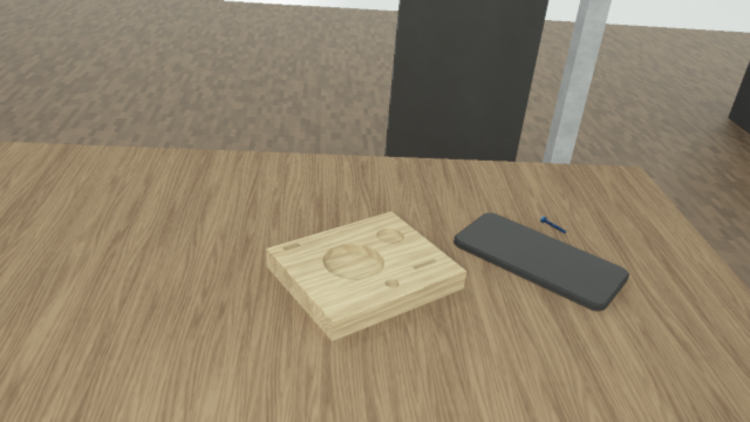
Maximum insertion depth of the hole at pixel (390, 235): 5 millimetres
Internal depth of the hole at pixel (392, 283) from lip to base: 5 millimetres
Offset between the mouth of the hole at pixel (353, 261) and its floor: 9 millimetres
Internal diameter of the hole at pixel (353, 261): 54 millimetres
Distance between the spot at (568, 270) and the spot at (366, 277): 190 millimetres
